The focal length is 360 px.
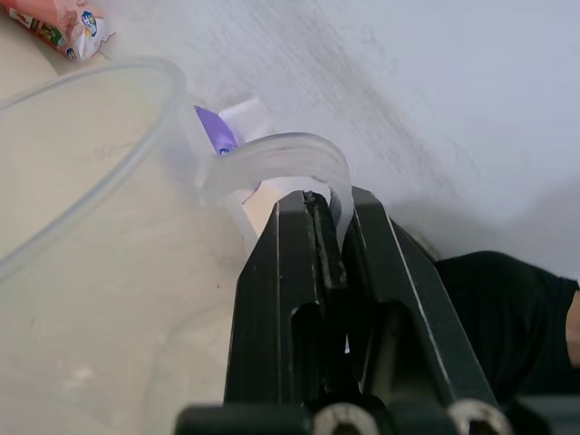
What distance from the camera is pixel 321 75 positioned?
1.840 feet

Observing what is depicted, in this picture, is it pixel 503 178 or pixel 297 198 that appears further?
pixel 503 178

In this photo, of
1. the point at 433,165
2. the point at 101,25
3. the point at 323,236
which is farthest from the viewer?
the point at 433,165

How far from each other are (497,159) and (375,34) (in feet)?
1.079

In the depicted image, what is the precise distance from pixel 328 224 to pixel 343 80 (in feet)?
1.777

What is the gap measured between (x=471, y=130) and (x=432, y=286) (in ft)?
2.096

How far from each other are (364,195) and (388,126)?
574 mm

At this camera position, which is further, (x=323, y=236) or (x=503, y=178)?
(x=503, y=178)

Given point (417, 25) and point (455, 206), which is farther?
point (455, 206)

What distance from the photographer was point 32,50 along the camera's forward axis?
16.05 inches

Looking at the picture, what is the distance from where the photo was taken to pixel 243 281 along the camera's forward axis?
0.062 metres

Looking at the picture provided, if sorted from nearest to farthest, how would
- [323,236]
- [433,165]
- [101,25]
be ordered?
[323,236], [101,25], [433,165]

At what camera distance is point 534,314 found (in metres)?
0.602

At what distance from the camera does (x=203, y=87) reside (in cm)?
56.7

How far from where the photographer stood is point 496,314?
24.07 inches

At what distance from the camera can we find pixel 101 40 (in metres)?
0.491

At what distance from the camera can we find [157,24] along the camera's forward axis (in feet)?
1.668

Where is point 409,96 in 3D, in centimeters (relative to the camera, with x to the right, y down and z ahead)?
(19.4, -19.0, 56.9)

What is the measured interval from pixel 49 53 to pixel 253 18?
270 mm

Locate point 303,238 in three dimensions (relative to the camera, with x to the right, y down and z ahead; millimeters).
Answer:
(3, 4, 65)

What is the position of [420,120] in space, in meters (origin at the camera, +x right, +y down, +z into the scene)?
(0.223, -0.160, 0.599)

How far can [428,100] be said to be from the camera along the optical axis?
573 mm
